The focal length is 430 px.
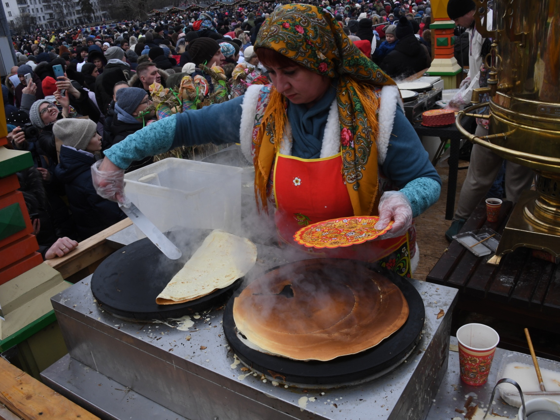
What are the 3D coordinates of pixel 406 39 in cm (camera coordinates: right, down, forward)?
(191, -258, 647)

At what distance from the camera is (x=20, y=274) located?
205cm

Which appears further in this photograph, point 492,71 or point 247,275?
point 492,71

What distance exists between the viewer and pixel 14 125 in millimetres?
4538

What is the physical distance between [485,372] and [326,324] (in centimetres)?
55

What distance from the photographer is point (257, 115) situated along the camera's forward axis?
1805 mm

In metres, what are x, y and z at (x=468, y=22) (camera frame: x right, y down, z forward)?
(1.55, -1.55, 3.52)

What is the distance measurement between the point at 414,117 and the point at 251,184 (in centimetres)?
219

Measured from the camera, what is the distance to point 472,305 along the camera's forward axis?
2189mm

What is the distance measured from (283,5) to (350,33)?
9.72 meters

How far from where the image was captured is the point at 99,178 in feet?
5.24

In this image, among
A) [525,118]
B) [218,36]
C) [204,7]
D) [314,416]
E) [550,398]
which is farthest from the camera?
[204,7]

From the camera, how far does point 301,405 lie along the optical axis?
1029mm

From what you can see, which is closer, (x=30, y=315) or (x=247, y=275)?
(x=247, y=275)

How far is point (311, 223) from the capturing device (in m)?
1.77

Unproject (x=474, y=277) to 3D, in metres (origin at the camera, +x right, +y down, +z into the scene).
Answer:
(1.01, 0.35, 2.21)

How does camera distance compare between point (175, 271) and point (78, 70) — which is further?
point (78, 70)

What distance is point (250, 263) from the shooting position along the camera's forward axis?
5.16 ft

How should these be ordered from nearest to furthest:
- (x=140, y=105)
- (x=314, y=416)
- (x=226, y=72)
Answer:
(x=314, y=416) → (x=140, y=105) → (x=226, y=72)

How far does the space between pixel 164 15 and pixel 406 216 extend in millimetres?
50737

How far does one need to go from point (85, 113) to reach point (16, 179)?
152 inches

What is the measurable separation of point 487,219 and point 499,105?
0.95 metres

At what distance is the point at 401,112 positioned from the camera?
1659 millimetres
